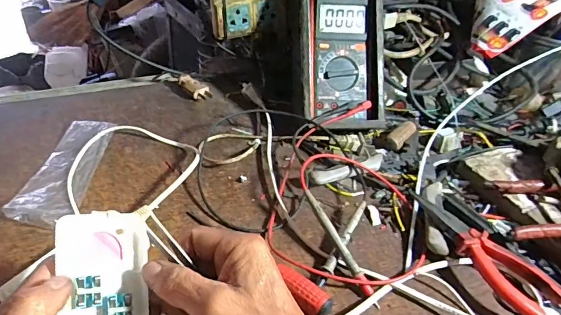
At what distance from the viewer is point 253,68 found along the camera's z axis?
63.3 centimetres

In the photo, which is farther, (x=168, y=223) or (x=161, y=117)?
(x=161, y=117)

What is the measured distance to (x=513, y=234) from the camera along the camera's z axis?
1.399 feet

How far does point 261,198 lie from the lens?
1.501 feet

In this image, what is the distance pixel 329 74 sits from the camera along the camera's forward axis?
1.792 feet

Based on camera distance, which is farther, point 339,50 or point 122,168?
point 339,50

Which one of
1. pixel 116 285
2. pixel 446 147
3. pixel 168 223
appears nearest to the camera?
pixel 116 285

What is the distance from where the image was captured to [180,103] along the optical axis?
58.4 cm

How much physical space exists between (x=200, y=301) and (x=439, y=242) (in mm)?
267

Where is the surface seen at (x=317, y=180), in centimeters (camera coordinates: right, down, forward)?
(3.9, 2.7, 46.8)

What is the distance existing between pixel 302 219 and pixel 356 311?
0.366ft

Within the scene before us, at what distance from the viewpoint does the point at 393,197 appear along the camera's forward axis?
0.480 meters

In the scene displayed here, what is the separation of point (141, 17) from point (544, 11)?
1623 millimetres

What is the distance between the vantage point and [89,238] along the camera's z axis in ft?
0.871

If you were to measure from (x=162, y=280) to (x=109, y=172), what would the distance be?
0.810 feet

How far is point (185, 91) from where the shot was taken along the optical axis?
0.597 metres

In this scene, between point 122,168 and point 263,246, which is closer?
point 263,246

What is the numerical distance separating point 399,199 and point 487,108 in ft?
0.861

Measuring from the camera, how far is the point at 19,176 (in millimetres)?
435

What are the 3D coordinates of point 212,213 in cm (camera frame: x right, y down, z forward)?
(-7.2, 5.9, 42.3)

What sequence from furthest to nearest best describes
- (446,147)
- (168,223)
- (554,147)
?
(446,147), (554,147), (168,223)

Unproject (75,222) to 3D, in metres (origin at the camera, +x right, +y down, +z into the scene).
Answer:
(-0.139, 0.044, 0.260)

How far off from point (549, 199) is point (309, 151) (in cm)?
25.7
